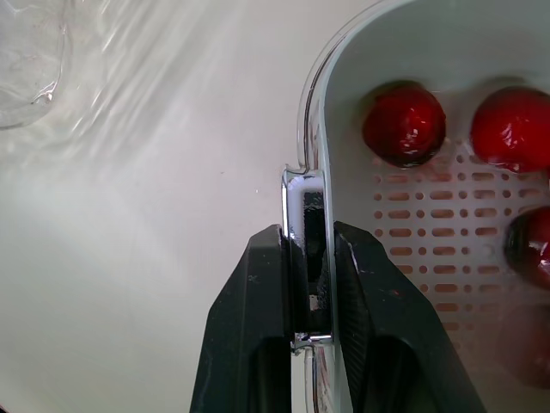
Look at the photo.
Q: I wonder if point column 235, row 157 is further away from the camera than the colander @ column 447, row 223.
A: yes
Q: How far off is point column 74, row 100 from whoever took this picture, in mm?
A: 193 mm
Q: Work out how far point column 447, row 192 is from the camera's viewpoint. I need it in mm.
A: 143 mm
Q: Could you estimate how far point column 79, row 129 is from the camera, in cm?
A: 19.2 cm
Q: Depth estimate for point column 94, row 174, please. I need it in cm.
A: 18.9 cm
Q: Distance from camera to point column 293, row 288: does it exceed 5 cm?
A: yes
